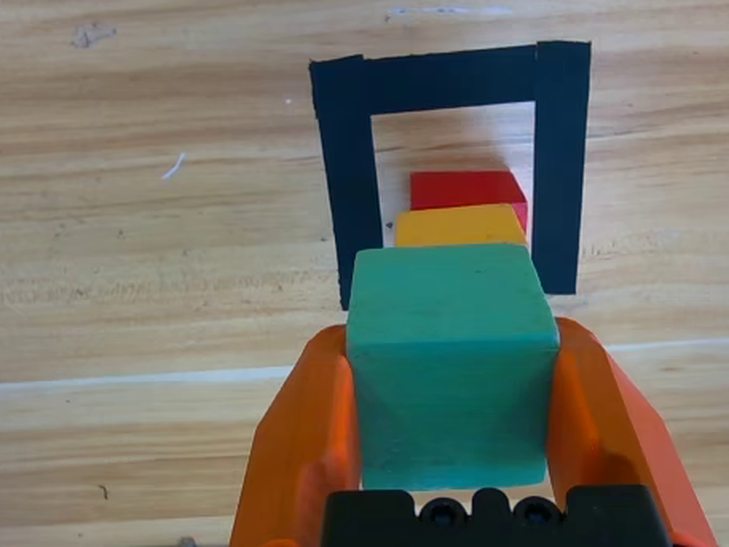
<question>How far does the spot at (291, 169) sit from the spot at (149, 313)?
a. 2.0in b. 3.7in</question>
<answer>b. 3.7in</answer>
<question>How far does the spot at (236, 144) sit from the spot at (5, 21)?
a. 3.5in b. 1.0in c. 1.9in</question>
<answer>a. 3.5in</answer>
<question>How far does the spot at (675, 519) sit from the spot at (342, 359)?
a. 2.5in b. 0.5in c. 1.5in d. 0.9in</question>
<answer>a. 2.5in</answer>
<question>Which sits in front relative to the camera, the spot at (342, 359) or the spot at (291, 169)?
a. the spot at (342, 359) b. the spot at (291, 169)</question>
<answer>a. the spot at (342, 359)</answer>
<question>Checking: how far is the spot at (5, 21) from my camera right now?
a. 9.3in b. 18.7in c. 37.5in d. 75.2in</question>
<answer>a. 9.3in</answer>
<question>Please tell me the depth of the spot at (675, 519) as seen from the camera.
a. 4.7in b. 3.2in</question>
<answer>b. 3.2in</answer>
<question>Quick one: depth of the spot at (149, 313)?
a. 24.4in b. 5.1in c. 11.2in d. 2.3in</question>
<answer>c. 11.2in</answer>
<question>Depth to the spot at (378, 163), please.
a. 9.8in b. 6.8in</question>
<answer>a. 9.8in</answer>
